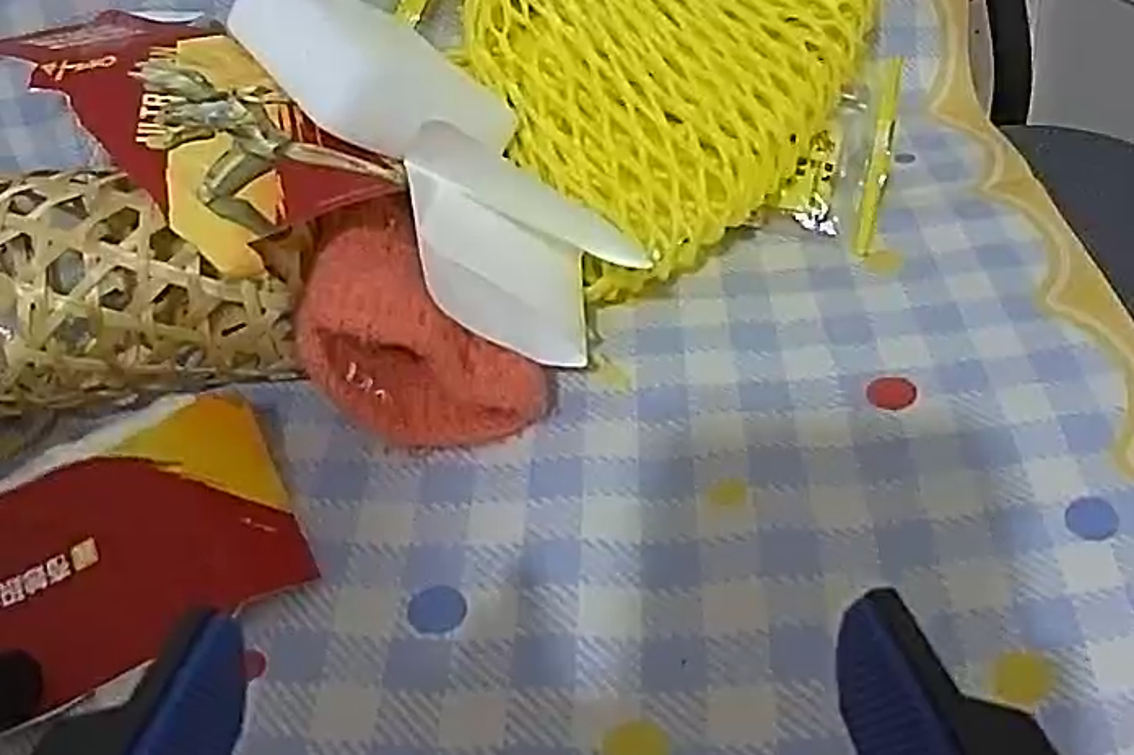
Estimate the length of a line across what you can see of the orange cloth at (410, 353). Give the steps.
True size ≈ 7.7 cm
Endpoints: (310, 239), (491, 445)
Size in pixels = sqrt((491 - 310)^2 + (445 - 239)^2) = 274 px
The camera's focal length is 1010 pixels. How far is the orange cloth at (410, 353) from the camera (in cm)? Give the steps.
Depth = focal length * true size / size in pixels = 1010 * 7.7 / 274 = 28.4 cm
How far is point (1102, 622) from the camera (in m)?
0.207
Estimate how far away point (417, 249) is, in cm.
28.0
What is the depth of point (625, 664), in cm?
22.6
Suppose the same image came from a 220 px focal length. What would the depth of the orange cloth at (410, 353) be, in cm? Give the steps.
Depth = focal length * true size / size in pixels = 220 * 7.7 / 274 = 6.2 cm
